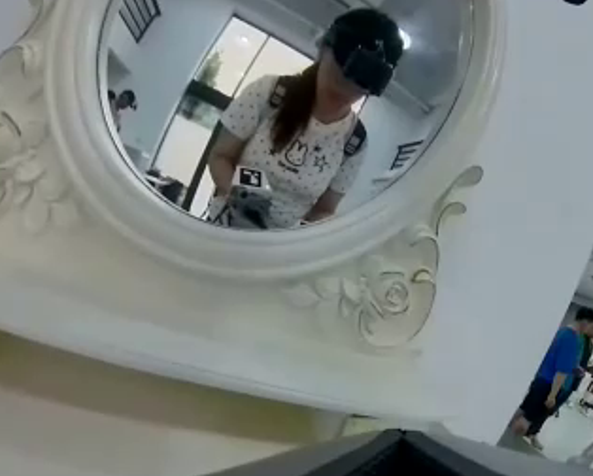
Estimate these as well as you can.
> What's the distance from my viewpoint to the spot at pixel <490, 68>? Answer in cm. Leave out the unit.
32.8
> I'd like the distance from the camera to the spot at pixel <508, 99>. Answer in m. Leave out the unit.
0.375
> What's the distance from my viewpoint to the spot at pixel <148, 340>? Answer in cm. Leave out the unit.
23.7
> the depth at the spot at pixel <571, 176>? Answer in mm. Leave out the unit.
451
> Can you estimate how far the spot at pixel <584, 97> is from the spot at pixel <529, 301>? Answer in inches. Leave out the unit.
20.4
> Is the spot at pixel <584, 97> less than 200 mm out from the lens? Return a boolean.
False
